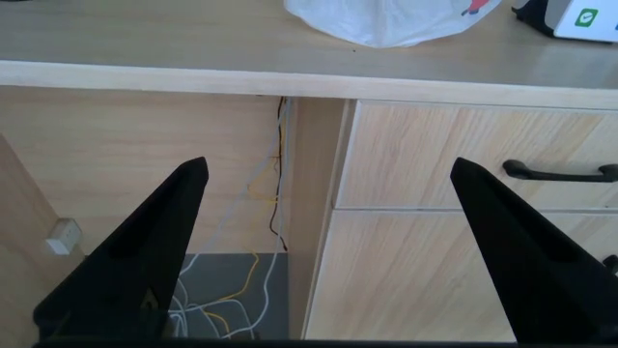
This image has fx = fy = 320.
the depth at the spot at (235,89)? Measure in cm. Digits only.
21.5
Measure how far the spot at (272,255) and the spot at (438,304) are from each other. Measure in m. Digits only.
0.698
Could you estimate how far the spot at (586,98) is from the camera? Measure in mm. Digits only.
242
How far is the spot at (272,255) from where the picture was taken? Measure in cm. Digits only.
109.7
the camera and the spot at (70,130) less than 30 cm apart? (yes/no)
no
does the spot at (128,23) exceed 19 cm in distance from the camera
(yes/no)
yes
